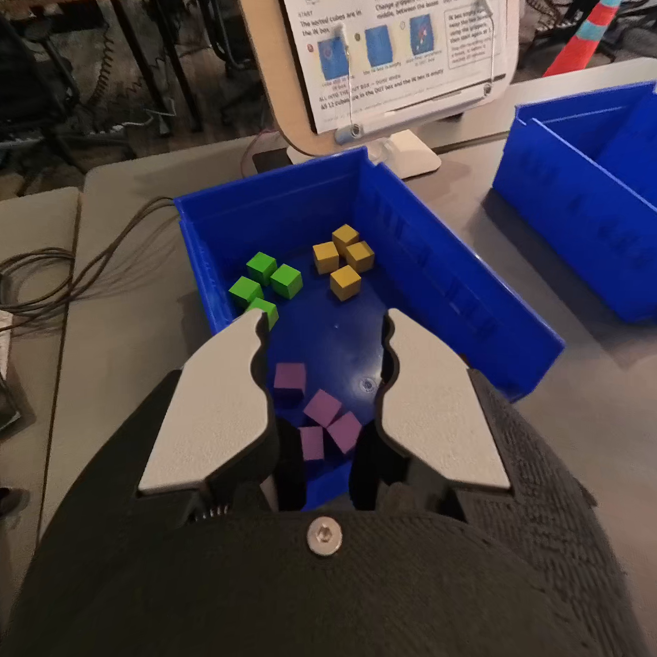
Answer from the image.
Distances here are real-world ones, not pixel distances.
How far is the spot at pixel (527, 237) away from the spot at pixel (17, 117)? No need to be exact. Going straight from the spot at pixel (527, 237) to the spot at pixel (17, 117) covers 213 centimetres.
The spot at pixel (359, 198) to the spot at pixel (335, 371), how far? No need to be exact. As the crow flies, the spot at pixel (359, 198) to the spot at pixel (335, 371) is 22 centimetres.
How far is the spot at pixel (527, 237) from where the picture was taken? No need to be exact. From the lens, the spot at pixel (527, 237) is about 39 centimetres away.
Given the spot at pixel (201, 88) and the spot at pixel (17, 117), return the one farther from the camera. Of the spot at pixel (201, 88) and the spot at pixel (17, 117), the more distant from the viewpoint is the spot at pixel (201, 88).
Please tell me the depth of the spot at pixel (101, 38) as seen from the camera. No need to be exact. Looking through the camera, the spot at pixel (101, 38) is about 304 centimetres away.
